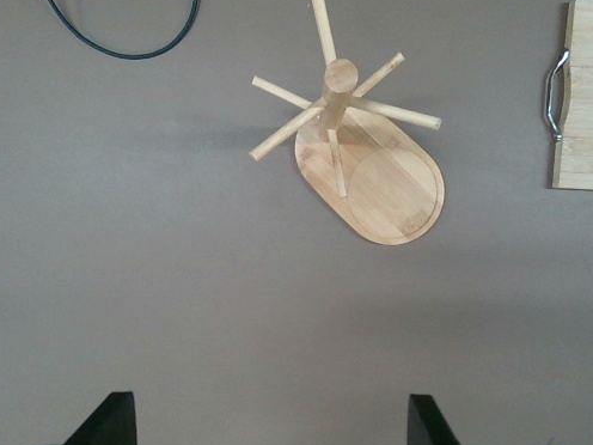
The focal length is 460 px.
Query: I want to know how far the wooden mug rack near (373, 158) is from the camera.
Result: Approximately 61.6 centimeters.
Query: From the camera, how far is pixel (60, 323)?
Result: Approximately 64.4 centimeters.
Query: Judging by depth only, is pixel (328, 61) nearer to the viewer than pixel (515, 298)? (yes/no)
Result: Yes.
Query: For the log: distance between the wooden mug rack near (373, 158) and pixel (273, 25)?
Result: Approximately 21.9 centimeters.
